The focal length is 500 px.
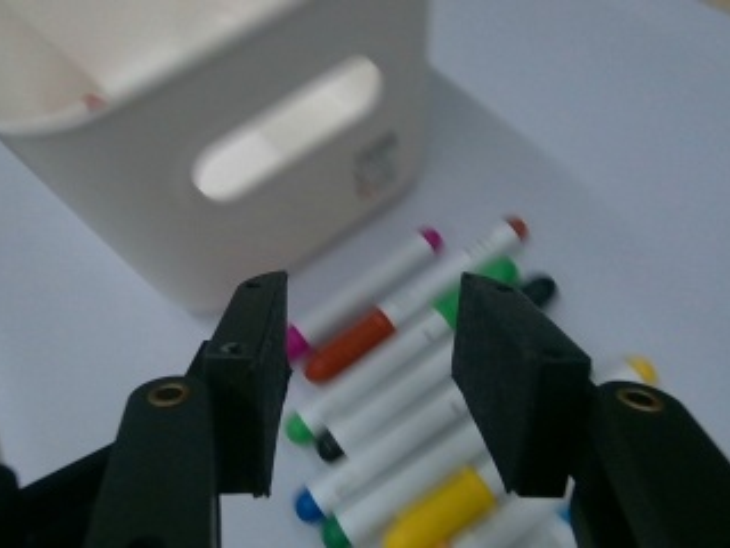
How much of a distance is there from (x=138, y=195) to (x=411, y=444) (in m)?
0.149

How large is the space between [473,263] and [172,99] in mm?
163

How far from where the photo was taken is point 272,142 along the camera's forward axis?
1.037 ft

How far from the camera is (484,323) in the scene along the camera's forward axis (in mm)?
90

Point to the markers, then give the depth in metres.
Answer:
(411,332), 0.238 metres

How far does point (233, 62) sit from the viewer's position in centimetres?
15.0

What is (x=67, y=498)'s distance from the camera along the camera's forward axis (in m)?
0.060

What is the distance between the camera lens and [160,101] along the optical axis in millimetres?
143

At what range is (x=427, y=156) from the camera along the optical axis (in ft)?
1.005

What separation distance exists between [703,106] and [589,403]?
0.310 m

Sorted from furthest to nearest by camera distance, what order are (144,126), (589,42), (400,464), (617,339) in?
(589,42)
(617,339)
(400,464)
(144,126)

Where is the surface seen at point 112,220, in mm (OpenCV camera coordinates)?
(-91, -19, 172)

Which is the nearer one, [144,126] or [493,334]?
[493,334]

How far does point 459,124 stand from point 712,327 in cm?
17.3

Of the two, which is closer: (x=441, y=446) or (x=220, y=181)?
(x=441, y=446)

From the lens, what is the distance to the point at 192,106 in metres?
0.152

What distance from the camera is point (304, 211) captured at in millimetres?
232

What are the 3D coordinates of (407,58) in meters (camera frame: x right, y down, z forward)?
(0.017, -0.087, 0.203)
